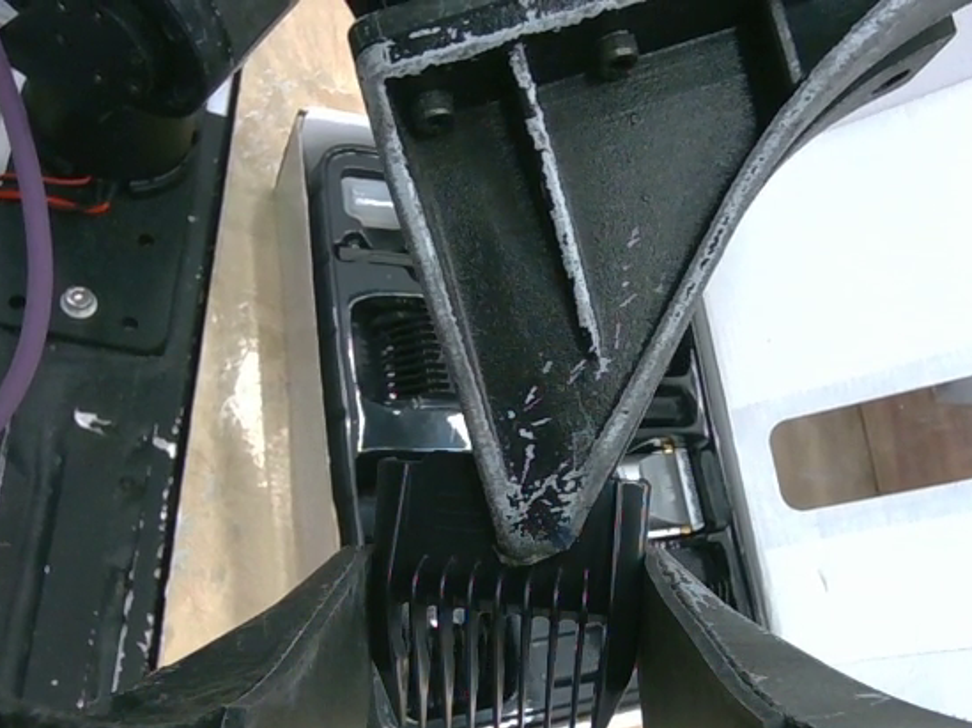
1. Could you tell me how far to the left or right the black comb attachment at pixel (x=470, y=673) is from the fingers? In metres, please.
0.007 metres to the left
2. Distance of the black comb attachment at pixel (x=470, y=673) from the lens?
A. 0.053 metres
B. 0.083 metres
C. 0.130 metres
D. 0.034 metres
C
